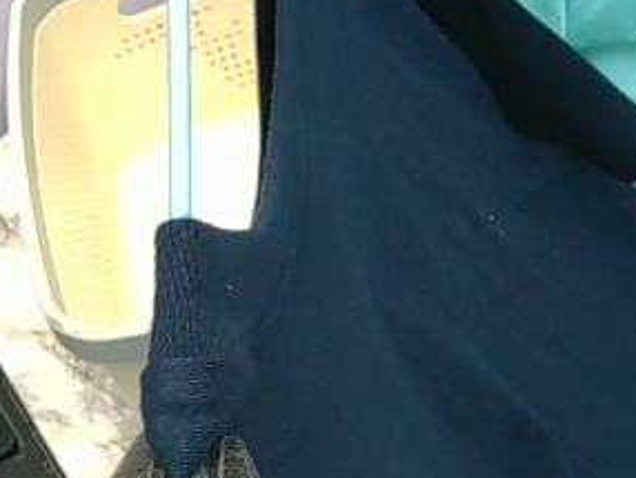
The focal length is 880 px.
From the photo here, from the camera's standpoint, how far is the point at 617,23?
1.570 feet

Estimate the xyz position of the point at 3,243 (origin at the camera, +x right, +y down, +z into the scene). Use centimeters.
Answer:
(-28.7, 0.3, 78.0)

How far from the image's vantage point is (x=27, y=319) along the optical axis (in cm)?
71.7

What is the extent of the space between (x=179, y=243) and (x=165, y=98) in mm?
661

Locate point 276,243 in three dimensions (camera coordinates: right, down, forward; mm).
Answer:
(-9, 1, 188)

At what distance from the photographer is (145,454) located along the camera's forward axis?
0.405 feet

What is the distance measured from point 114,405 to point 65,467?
0.060 meters

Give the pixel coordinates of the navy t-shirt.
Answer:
(492, 245)

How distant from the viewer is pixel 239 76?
797mm

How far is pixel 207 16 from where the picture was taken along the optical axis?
746 mm

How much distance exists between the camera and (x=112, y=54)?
73.9 cm

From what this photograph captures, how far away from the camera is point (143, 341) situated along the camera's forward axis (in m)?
0.446

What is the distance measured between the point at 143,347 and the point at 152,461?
0.338m

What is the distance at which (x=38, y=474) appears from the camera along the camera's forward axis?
61.6 centimetres
